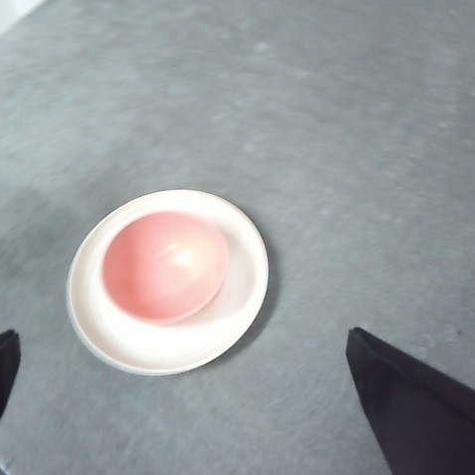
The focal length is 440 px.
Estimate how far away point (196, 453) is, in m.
0.37
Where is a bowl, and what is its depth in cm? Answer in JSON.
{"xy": [165, 264], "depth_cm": 45.5}
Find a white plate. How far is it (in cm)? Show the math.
Location: (139, 346)
Endpoints: (95, 354), (239, 210)
Size in the image = √((239 - 95)² + (354 - 210)²) = 204 px
True size ≈ 20.4 cm
Depth = focal length · true size / size in the image = 440 · 20.4 / 204 = 44.0 cm
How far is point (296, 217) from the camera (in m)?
0.47
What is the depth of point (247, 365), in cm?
39.9
